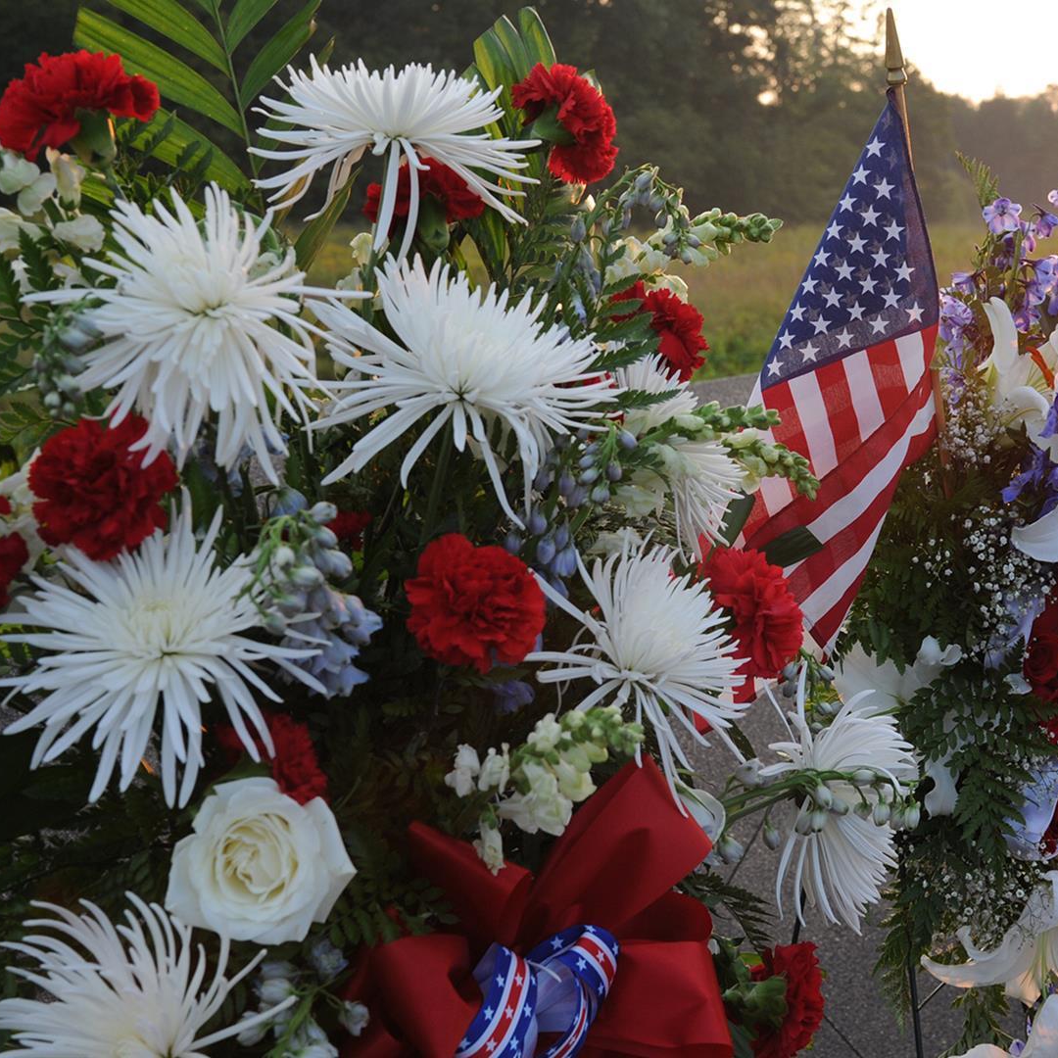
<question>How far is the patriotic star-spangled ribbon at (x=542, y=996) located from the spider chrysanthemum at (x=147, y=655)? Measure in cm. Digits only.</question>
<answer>22.9</answer>
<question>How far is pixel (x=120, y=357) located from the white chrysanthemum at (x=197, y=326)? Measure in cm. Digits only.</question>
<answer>3.5</answer>
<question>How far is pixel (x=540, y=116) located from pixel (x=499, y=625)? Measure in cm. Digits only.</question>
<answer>25.2</answer>
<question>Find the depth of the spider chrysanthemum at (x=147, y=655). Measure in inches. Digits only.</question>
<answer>26.9</answer>
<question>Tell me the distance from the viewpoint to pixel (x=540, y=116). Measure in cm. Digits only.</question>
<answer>85.4</answer>
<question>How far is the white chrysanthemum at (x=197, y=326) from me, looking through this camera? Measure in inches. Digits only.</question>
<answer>27.1</answer>
